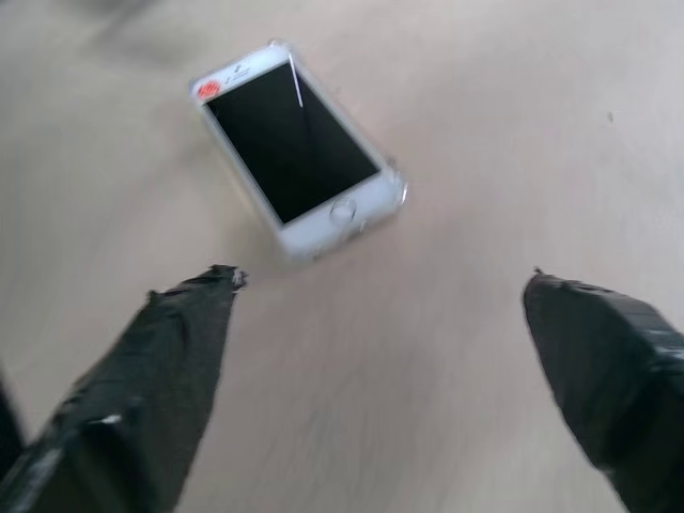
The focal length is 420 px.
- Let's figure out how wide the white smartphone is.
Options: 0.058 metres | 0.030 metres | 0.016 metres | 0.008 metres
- 0.058 metres
